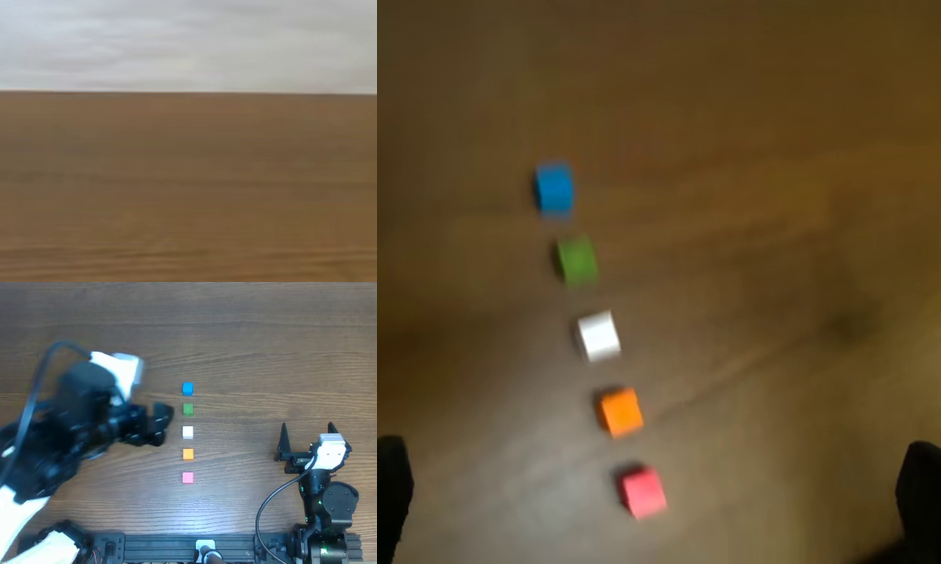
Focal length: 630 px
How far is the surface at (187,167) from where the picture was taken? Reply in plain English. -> It's 514 millimeters away.
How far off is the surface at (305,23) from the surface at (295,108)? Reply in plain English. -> Looks like 79 millimeters.
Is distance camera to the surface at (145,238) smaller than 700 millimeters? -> Yes
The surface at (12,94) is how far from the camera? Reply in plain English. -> 624 millimeters, roughly.
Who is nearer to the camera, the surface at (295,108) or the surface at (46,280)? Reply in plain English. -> Closer: the surface at (46,280)
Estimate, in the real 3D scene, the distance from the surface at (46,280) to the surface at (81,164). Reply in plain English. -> I get 147 millimeters.
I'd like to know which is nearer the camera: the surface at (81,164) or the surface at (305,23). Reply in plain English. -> The surface at (81,164) is in front.
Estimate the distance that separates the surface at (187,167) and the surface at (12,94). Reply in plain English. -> Straight line: 218 millimeters.
